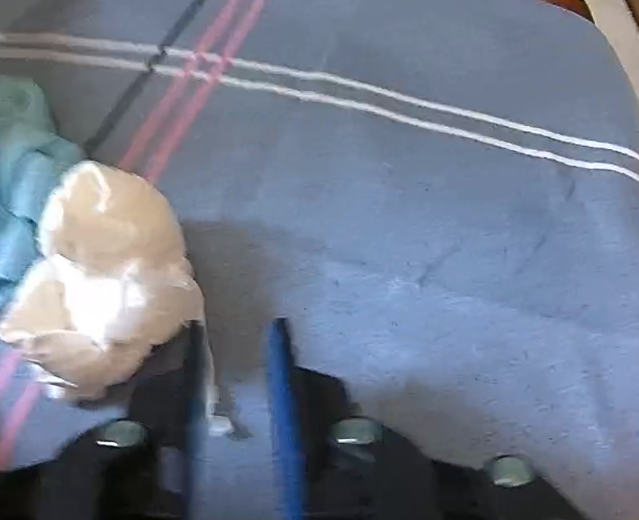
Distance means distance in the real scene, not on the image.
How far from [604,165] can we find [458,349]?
0.384ft

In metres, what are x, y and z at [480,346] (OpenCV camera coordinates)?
(0.056, 0.030, 0.167)

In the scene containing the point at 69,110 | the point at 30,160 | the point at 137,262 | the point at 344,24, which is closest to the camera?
the point at 137,262

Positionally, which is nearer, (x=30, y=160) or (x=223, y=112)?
(x=30, y=160)

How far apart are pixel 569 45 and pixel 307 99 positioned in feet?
0.522

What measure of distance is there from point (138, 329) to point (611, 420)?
0.162m

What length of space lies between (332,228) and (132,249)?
0.264ft

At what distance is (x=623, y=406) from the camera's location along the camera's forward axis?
15.5 cm

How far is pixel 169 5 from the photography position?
0.245m

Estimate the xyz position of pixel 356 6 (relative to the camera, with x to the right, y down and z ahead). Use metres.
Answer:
(0.023, -0.133, 0.242)

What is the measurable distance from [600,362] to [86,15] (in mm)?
307

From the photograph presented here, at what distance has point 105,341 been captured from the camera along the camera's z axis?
0.410 ft

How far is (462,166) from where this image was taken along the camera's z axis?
20.0cm

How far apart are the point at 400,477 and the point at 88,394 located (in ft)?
0.350

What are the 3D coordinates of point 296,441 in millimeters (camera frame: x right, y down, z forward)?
(-3, 32, 84)

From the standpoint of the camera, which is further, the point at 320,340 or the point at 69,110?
the point at 69,110

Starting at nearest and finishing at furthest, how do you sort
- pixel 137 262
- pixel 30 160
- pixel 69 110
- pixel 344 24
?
pixel 137 262, pixel 30 160, pixel 69 110, pixel 344 24

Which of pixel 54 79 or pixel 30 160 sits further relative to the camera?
pixel 54 79

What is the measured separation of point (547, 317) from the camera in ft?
0.563

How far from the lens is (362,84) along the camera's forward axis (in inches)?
8.60

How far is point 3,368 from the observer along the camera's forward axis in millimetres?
151

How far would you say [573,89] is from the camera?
8.85 inches

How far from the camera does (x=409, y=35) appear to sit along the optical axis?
234 millimetres
